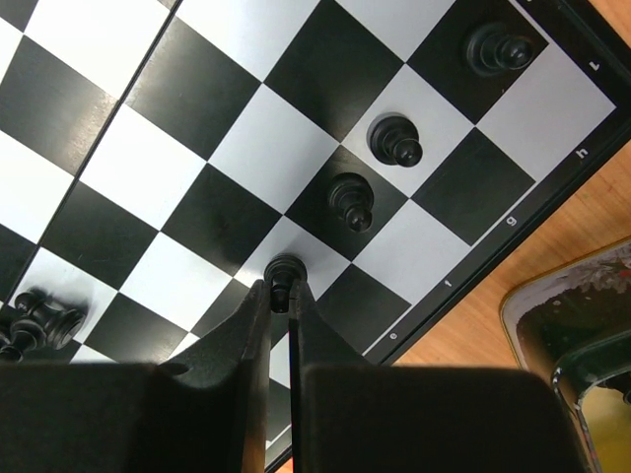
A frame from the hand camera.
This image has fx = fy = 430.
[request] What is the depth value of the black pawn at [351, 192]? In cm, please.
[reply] 13.8
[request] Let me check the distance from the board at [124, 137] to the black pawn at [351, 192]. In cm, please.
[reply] 7.6
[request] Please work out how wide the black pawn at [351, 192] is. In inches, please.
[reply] 0.6
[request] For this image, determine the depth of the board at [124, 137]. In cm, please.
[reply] 13.7
